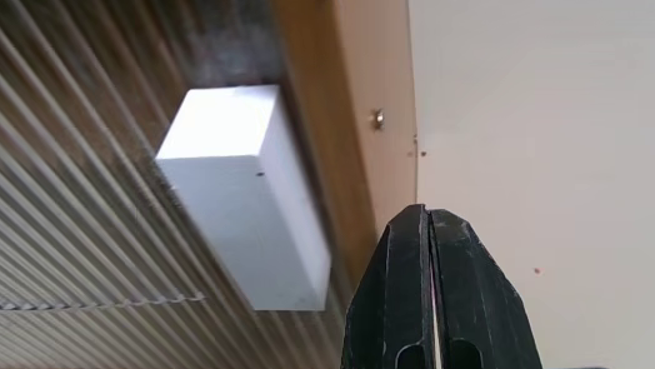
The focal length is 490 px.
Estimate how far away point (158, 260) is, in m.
0.12
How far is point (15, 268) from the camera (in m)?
0.13
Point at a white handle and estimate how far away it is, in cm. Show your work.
Position in the image: (246, 195)
Edges: (193, 220), (307, 183)
Size in the image = √((307 − 193)² + (220 − 183)²) = 120 px
Real size ≈ 2.1 cm
Depth = focal length × real size / size in the image = 490 × 2.1 / 120 = 8.6 cm
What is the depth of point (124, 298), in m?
0.14
